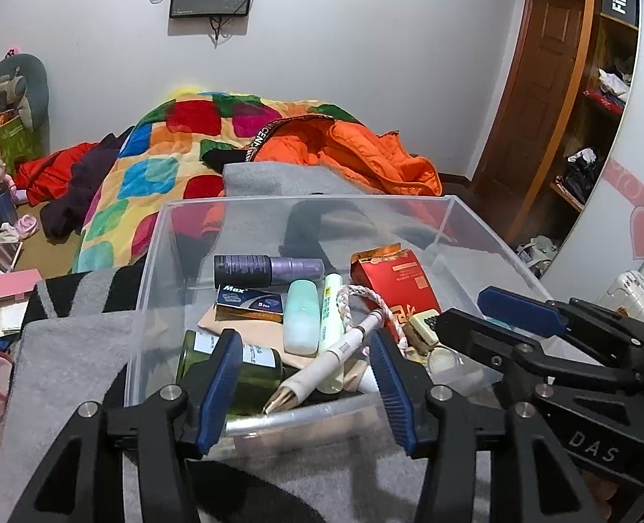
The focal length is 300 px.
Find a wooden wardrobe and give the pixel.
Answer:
[563,118]

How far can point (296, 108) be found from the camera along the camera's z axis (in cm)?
87.3

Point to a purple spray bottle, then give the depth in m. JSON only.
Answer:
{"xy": [269, 271], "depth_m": 0.225}

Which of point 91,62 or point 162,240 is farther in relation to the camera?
point 91,62

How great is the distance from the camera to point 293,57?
1.362 meters

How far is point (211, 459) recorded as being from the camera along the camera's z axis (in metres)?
0.129

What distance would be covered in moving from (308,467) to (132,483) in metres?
0.104

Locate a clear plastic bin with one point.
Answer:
(307, 205)

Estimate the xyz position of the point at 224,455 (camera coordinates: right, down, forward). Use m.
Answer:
(-0.050, 0.103, 0.127)

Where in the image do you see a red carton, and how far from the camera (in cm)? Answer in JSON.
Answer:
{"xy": [397, 282], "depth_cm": 23.3}

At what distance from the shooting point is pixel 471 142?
6.939ft

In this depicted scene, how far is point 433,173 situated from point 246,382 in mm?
567

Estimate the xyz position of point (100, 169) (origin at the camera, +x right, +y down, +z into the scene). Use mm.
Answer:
(-621, -261, 635)

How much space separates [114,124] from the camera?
49.19 inches

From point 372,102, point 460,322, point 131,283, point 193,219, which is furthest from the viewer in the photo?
point 372,102

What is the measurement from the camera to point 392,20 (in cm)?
130.2

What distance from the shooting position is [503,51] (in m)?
1.544

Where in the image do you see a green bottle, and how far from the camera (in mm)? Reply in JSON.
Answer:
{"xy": [254, 364], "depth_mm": 139}

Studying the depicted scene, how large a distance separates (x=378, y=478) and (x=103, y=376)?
188 millimetres

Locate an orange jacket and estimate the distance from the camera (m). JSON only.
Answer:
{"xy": [356, 152], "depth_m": 0.479}

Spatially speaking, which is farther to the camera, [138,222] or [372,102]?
[372,102]

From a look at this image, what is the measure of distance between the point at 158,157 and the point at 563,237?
1.836 metres

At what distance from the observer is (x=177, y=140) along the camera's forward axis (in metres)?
0.613
